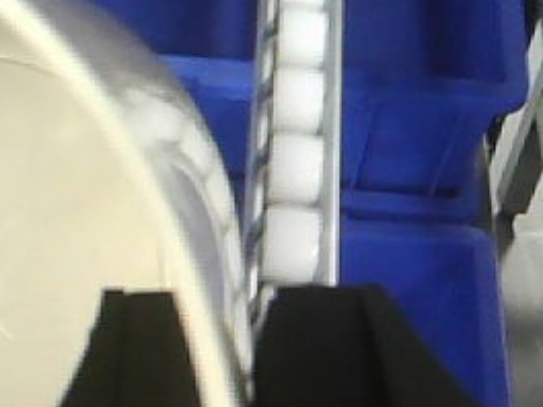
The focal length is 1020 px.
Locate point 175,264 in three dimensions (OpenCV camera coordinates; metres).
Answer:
(-0.010, 0.006, 0.104)

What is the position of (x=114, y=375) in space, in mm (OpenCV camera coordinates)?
(-14, 15, 93)

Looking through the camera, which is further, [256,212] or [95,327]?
[256,212]

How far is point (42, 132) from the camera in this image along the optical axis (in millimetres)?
165

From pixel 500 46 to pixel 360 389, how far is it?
2.415 ft

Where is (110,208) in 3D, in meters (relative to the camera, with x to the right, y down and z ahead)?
(-0.026, 0.001, 0.168)

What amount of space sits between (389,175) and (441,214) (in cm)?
5.3

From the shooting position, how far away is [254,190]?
16.28 inches

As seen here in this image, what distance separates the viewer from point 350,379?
0.318ft

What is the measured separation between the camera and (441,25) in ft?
3.125

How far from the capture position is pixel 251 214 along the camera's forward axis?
40.7cm

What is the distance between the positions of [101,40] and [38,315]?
0.068m

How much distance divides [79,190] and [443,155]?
67.4 cm

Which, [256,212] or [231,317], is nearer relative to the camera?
[231,317]

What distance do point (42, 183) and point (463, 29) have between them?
2.498ft

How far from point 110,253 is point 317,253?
235 mm

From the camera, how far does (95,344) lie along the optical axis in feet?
0.328

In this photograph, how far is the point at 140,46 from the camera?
14.1cm

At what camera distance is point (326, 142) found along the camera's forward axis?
425 millimetres

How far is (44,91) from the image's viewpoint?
162 millimetres
